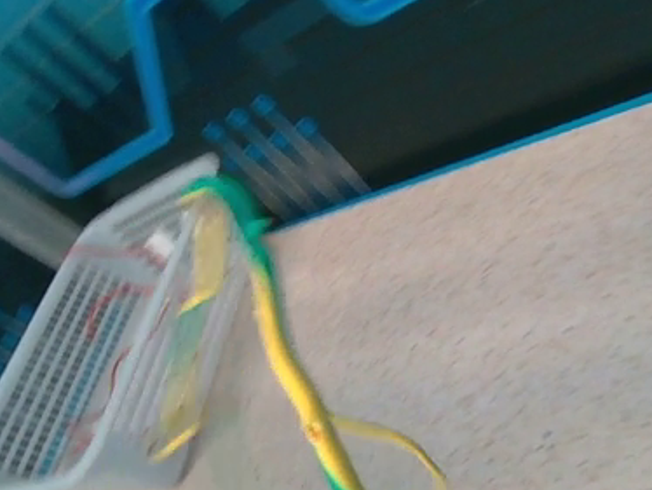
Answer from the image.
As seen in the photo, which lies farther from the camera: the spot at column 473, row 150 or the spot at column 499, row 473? spot at column 473, row 150
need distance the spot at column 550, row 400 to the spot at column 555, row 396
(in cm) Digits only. 0.4
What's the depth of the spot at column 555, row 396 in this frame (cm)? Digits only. 39.0
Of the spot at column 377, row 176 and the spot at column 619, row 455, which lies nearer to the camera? spot at column 619, row 455
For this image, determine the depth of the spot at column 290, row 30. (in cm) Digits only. 56.1
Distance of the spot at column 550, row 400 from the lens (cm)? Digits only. 39.2
